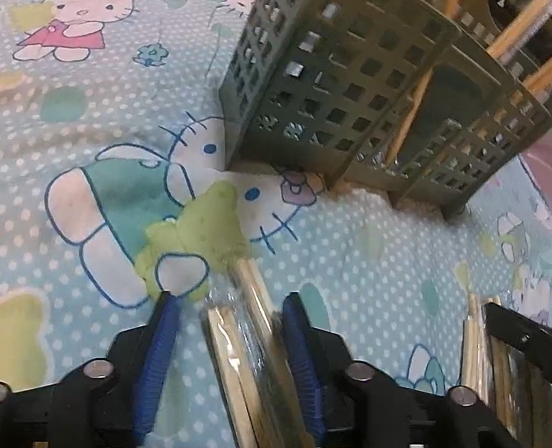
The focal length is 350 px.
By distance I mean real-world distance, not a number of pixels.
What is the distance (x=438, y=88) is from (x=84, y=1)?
231 millimetres

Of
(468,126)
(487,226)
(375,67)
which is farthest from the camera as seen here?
(487,226)

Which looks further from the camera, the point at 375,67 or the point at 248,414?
the point at 375,67

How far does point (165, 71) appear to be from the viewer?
0.580ft

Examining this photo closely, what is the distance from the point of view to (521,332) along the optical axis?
0.551ft

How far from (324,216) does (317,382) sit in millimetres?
103

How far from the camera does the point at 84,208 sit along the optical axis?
114mm

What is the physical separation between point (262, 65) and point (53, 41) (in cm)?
12.5

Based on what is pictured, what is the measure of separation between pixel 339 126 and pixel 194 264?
90mm

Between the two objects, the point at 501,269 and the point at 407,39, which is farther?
the point at 501,269

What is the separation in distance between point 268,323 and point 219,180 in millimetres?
64

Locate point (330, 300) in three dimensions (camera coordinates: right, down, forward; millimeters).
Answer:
(24, 32, 146)

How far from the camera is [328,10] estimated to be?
109mm

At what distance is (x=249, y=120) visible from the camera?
0.146 metres

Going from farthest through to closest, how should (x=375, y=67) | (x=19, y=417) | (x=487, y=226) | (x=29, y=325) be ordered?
(x=487, y=226) → (x=375, y=67) → (x=29, y=325) → (x=19, y=417)

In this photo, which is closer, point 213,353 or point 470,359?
point 213,353

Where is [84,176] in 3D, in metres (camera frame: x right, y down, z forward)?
(-0.072, -0.018, 0.119)

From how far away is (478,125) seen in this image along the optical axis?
16.6 centimetres

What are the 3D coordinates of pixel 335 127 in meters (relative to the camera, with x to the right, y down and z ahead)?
(0.028, -0.044, 0.159)

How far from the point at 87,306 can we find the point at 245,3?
29.8 cm

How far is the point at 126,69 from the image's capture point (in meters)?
0.164

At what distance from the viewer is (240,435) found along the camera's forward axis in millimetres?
100

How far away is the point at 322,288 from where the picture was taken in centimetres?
14.7
